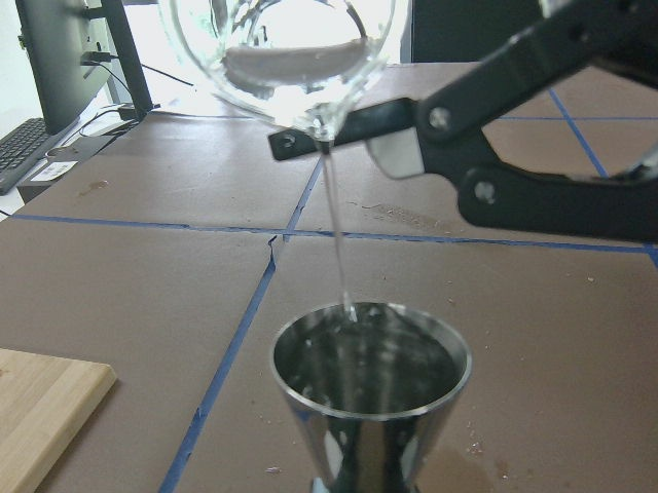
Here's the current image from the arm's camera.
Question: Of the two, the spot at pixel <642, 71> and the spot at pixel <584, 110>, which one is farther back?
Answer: the spot at pixel <584, 110>

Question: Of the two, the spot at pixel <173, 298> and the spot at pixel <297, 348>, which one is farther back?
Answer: the spot at pixel <173, 298>

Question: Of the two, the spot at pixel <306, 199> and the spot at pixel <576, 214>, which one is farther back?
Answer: the spot at pixel <306, 199>

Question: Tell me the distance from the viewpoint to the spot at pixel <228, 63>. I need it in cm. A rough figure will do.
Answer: 11 cm

